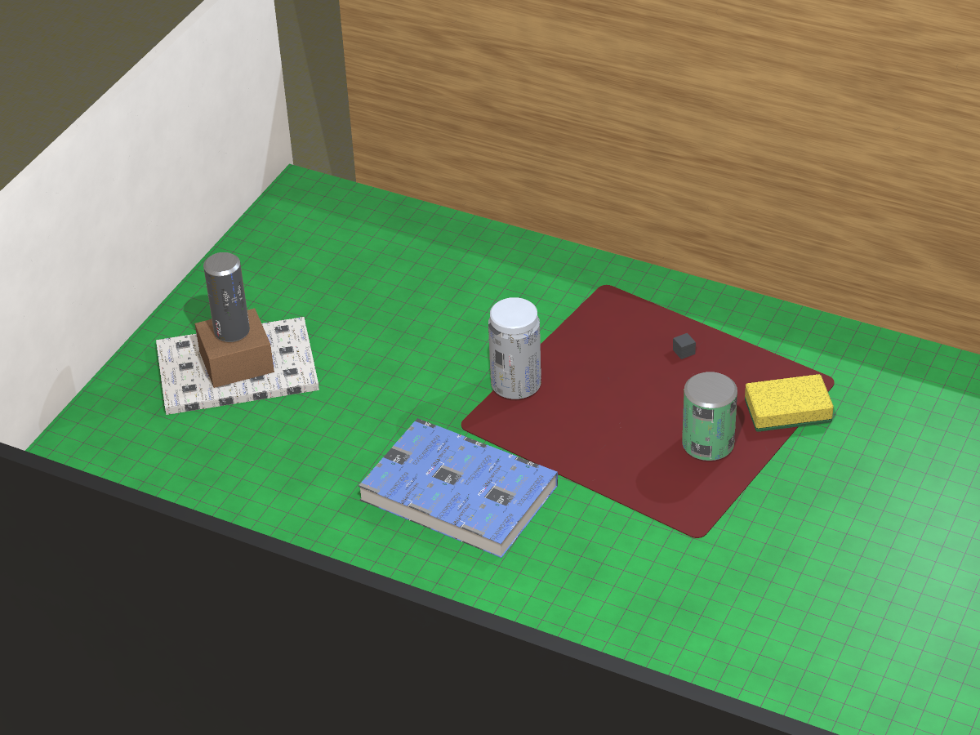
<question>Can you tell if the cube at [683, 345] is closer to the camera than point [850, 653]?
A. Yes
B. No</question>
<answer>B. No</answer>
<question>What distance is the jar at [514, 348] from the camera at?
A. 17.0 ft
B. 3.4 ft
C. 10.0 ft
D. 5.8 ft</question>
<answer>C. 10.0 ft</answer>
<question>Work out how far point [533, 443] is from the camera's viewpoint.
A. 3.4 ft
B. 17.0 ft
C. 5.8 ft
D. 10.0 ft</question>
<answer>D. 10.0 ft</answer>
